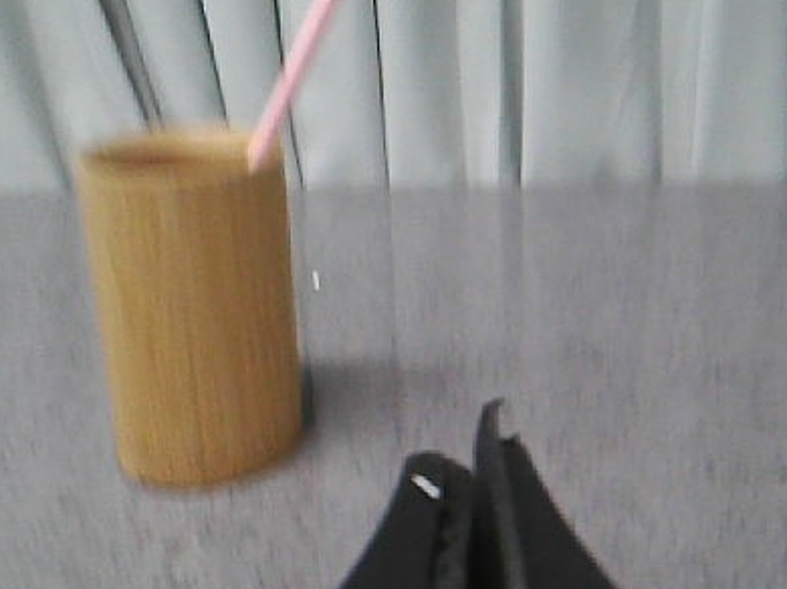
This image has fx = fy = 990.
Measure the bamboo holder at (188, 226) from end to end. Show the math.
Real size ≈ 15.1 cm
Opposite edges: (174, 129), (223, 479)
Size in the image = √((223 - 174)² + (479 - 129)²) = 353 px
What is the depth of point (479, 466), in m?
0.110
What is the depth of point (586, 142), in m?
0.798
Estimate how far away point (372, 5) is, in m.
0.760
